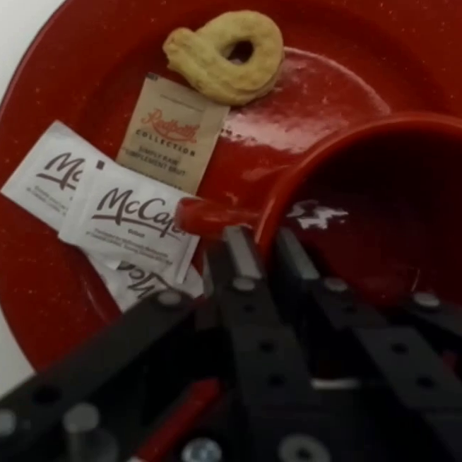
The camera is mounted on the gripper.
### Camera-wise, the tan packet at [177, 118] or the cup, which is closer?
The cup.

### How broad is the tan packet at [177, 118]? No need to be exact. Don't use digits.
Forty-three millimetres.

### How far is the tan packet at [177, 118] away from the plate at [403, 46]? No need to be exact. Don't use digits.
One hundred ten millimetres.

